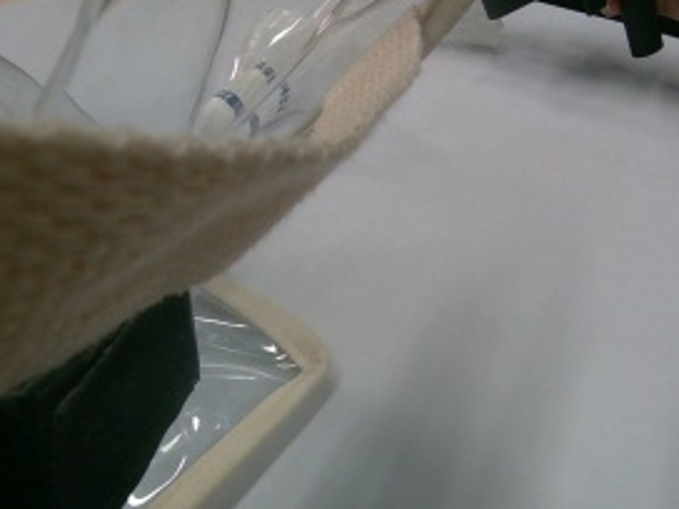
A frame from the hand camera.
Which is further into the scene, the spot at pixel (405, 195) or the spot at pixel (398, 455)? The spot at pixel (405, 195)
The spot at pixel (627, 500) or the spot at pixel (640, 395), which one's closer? The spot at pixel (627, 500)
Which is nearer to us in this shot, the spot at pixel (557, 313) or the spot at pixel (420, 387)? The spot at pixel (420, 387)
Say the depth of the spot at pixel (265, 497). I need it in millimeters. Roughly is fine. 147 mm
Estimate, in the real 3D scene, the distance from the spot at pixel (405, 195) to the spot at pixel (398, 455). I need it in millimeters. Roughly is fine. 135 mm
